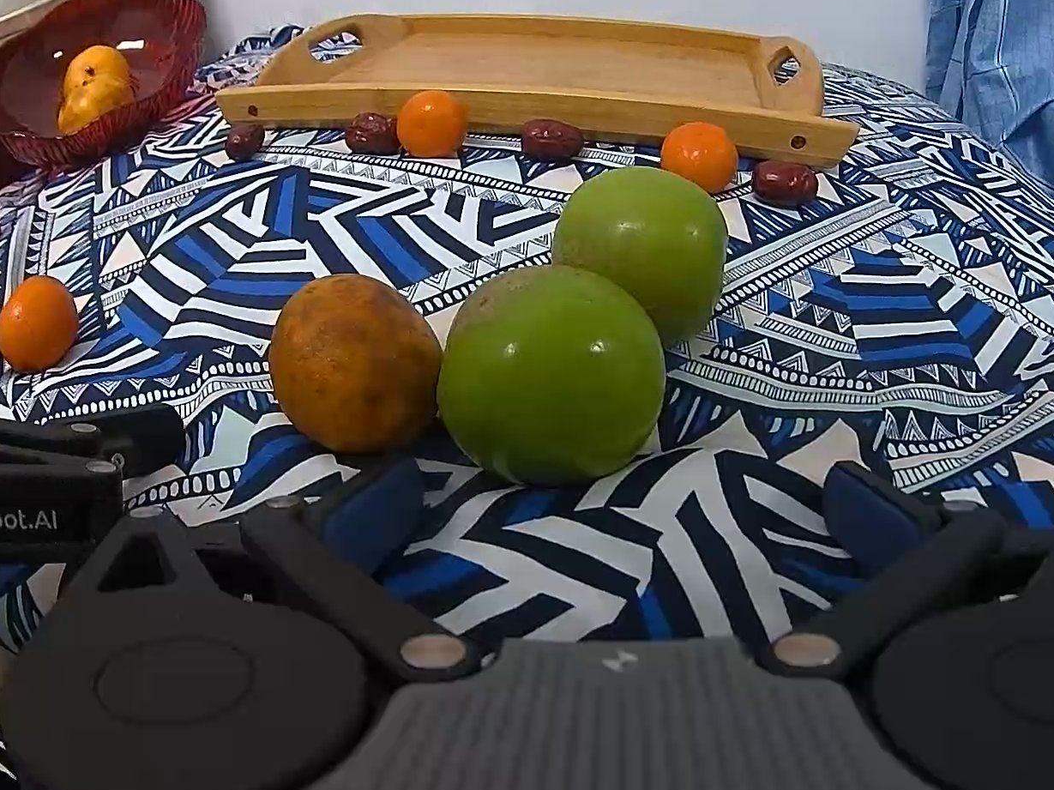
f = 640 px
What's the camera's distance to the green fruit located at (551, 372) (metres)?

0.138 metres.

From where the camera stands, is the wooden tray or the small orange located at (699, 152) closer?

The small orange.

Please work out how wide the green fruit located at (551, 372) is. (in metres)

0.052 metres.

Give an estimate of the distance between the green fruit located at (551, 372) and the wooden tray located at (708, 78). (in metres)

0.350 metres.

